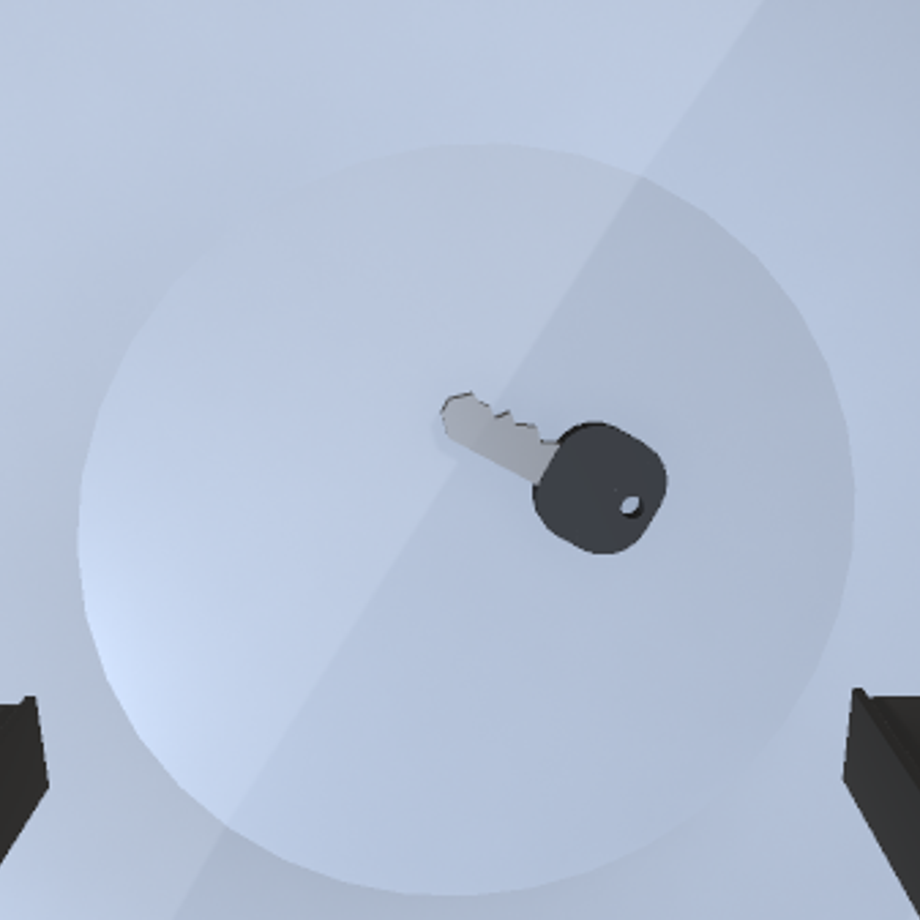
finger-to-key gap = 9 cm
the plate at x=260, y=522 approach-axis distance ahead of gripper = 8 cm
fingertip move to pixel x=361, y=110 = 1 cm left / 5 cm up / 9 cm forward
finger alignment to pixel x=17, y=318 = 6 cm left / 2 cm up
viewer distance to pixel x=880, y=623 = 19 cm
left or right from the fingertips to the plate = left
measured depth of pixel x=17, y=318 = 16 cm
